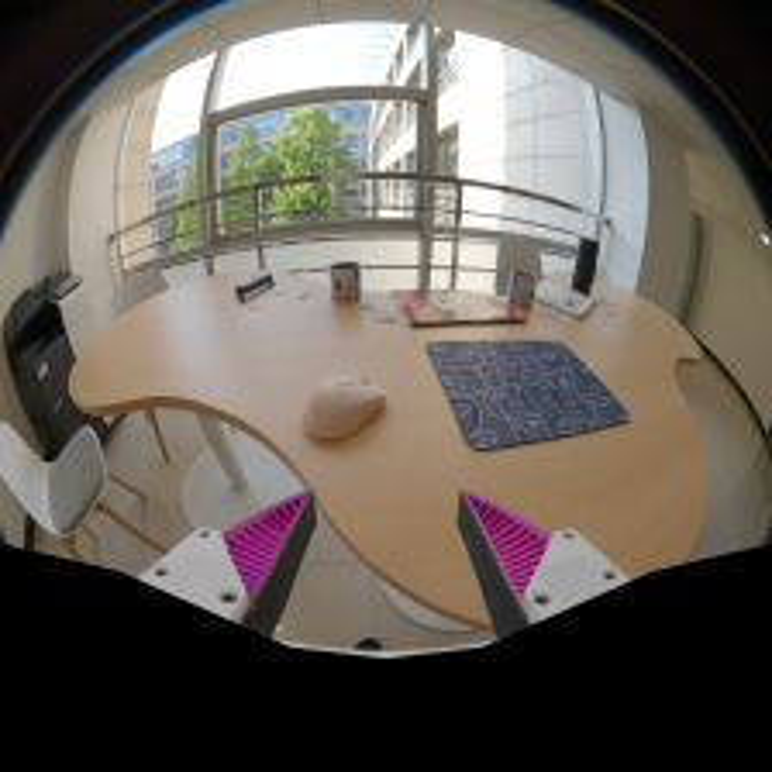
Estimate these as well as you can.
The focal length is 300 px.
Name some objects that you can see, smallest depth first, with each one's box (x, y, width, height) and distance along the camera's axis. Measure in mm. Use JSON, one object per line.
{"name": "beige computer mouse", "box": [303, 376, 83, 62], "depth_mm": 345}
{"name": "dark blue mouse pad", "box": [427, 341, 204, 110], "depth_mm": 408}
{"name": "patterned can", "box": [331, 262, 31, 41], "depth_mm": 646}
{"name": "red magazine", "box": [393, 290, 134, 37], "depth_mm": 648}
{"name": "patterned can", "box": [507, 272, 31, 35], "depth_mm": 671}
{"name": "black stapler", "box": [234, 272, 42, 31], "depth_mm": 795}
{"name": "white chair", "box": [496, 234, 45, 62], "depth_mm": 1532}

